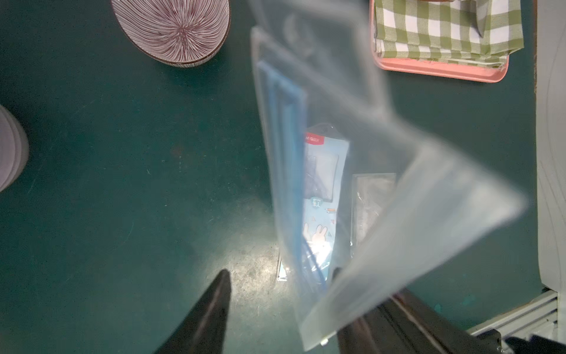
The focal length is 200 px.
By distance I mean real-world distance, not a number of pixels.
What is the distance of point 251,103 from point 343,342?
263 millimetres

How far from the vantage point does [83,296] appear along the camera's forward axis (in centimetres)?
24.9

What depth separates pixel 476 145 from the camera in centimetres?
38.8

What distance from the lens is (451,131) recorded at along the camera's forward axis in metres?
0.371

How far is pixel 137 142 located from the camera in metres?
0.252

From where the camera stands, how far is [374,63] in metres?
0.320

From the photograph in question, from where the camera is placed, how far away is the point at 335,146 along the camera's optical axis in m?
0.311

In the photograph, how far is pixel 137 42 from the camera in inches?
7.87

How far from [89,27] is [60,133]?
122mm

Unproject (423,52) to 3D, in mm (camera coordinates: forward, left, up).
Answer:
(335, -243, 188)

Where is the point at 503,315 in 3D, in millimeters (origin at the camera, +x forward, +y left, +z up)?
(443, -500, -302)

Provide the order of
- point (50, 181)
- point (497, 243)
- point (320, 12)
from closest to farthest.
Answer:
point (50, 181) < point (320, 12) < point (497, 243)

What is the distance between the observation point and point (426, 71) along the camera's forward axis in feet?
1.121

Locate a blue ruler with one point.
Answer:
(283, 138)

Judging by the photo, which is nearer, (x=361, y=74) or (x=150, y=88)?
(x=150, y=88)

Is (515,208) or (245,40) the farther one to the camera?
(515,208)

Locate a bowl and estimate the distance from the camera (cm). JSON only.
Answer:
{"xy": [171, 27], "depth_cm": 22.7}

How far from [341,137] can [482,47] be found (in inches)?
12.80

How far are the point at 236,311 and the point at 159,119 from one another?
10.98 inches
